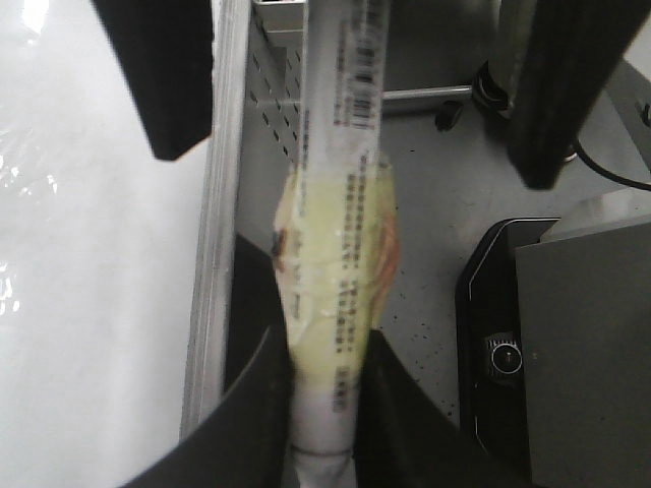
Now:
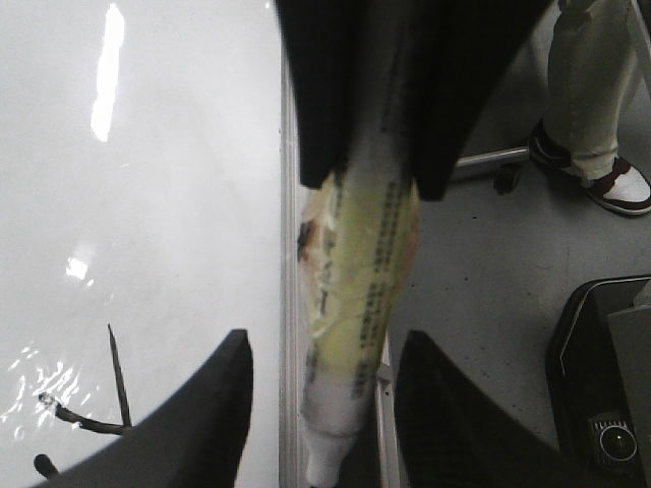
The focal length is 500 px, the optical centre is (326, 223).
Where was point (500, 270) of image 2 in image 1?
[429, 203]
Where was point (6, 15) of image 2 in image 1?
out of view
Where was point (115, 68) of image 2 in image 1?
out of view
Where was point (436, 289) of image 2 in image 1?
hidden
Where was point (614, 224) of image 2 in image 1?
hidden
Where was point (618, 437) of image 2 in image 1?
[508, 353]
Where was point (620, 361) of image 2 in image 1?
[520, 288]
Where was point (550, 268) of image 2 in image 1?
[474, 205]
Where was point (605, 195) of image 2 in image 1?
hidden
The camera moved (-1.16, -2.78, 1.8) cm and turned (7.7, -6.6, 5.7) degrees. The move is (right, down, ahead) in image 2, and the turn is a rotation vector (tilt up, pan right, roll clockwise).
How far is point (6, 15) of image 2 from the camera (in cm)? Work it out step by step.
Same point in image 1: out of view, so can't triangulate
Estimated depth ≈ 23.5 cm
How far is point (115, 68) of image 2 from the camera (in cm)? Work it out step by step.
Same point in image 1: out of view, so can't triangulate
Estimated depth ≈ 25.9 cm
